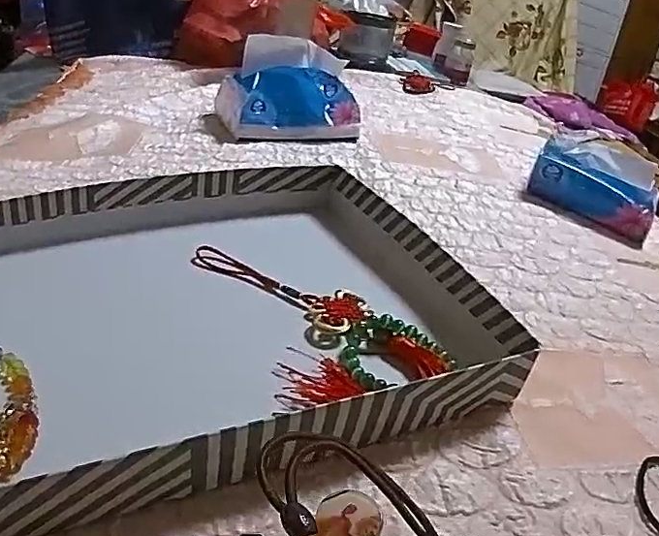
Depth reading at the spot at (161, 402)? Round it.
26 centimeters
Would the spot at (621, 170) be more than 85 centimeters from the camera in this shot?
no
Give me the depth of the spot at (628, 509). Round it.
25 centimeters
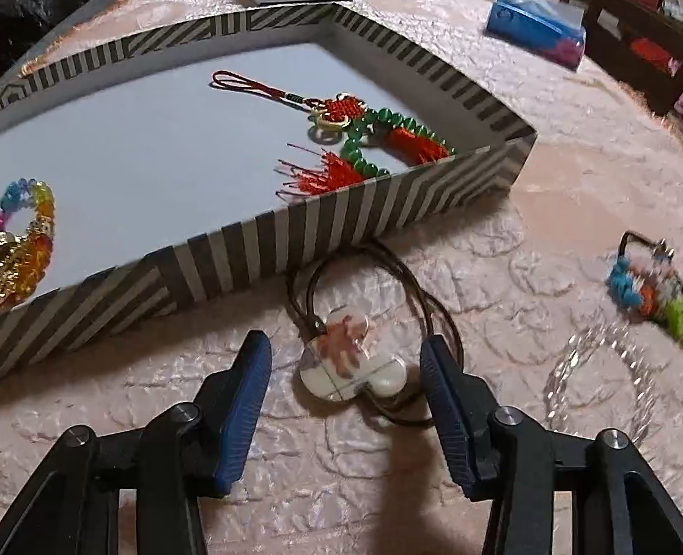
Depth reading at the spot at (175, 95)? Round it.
22 centimeters
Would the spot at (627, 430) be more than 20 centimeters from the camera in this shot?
no
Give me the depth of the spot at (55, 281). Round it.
13 centimeters
